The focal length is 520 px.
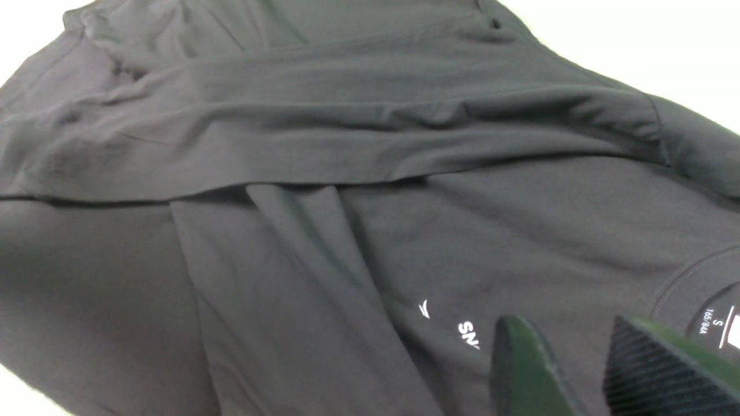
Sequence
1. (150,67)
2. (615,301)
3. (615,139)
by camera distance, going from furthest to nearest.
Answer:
(150,67) > (615,139) > (615,301)

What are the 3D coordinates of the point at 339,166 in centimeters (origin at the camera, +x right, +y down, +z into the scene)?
(-3.3, -4.1, 41.6)

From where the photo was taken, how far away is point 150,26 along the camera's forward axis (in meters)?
0.505

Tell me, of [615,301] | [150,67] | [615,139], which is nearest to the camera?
[615,301]

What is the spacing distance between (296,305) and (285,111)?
0.171 metres

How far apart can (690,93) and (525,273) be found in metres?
0.215

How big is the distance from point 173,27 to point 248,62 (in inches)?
3.64

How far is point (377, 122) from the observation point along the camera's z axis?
17.10 inches

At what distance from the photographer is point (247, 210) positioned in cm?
40.6

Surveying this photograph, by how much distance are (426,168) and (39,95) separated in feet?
1.187

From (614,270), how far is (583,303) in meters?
0.034

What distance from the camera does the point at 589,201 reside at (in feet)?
1.281

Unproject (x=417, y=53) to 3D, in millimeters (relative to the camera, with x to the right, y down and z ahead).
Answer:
(32, -147, 470)

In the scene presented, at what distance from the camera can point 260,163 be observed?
421mm

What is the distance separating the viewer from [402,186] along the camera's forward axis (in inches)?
16.03

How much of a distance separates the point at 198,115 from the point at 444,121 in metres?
0.208

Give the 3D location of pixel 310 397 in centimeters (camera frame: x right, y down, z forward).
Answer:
(-4.5, 11.5, 33.7)

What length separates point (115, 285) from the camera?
384 mm

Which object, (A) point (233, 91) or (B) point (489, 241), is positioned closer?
(B) point (489, 241)

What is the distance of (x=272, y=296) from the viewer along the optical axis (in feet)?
1.216

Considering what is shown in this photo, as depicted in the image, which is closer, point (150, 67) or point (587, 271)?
point (587, 271)

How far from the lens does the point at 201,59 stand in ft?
1.568

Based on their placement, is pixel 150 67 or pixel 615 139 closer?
pixel 615 139
